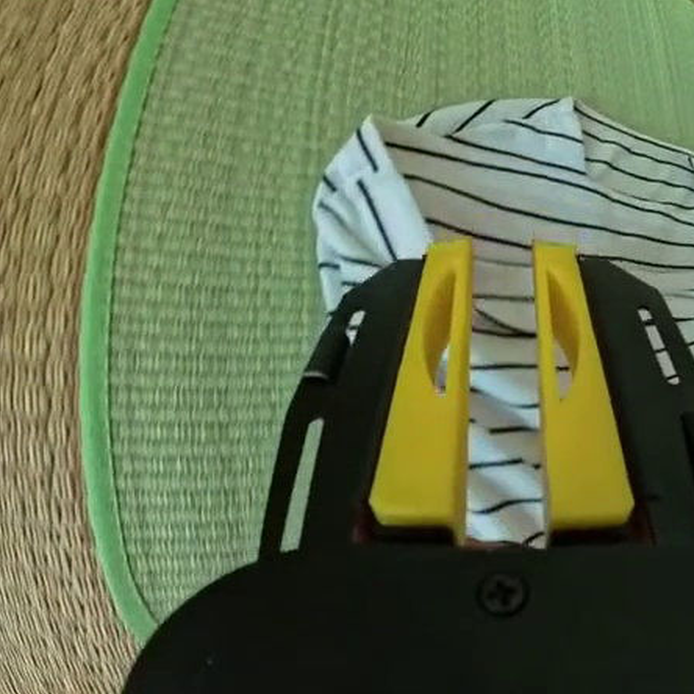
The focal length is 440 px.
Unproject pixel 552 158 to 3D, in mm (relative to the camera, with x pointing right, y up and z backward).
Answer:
(130, 123, -246)

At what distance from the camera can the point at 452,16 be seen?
8.99 inches

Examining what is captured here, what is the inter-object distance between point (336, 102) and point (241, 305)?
0.371ft

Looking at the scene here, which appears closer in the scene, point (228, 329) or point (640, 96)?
point (228, 329)

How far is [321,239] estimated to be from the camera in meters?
0.199

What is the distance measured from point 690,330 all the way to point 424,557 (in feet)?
1.147

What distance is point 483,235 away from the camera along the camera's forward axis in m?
0.223

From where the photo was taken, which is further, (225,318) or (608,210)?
(608,210)

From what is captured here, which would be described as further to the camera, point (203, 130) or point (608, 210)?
point (608, 210)

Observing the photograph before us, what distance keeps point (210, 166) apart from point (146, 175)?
30mm

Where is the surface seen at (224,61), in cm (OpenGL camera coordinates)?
(-7.0, 13.2, -18.9)

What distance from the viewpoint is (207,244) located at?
191 mm

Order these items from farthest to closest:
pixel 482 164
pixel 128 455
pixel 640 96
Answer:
pixel 640 96, pixel 482 164, pixel 128 455

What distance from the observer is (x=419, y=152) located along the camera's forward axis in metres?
0.210

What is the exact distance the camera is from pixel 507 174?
234 millimetres

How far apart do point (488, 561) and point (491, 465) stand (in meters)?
0.159

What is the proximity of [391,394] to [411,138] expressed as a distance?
0.172 m

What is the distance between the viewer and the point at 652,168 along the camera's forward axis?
0.288 metres

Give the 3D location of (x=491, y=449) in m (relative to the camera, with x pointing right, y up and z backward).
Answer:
(0.067, -0.051, -0.204)

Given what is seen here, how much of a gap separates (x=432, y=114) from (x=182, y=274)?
15.4 cm

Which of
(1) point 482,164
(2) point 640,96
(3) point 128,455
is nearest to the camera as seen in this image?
(3) point 128,455

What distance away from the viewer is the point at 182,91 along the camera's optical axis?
0.603 feet

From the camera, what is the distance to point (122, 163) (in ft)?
0.584
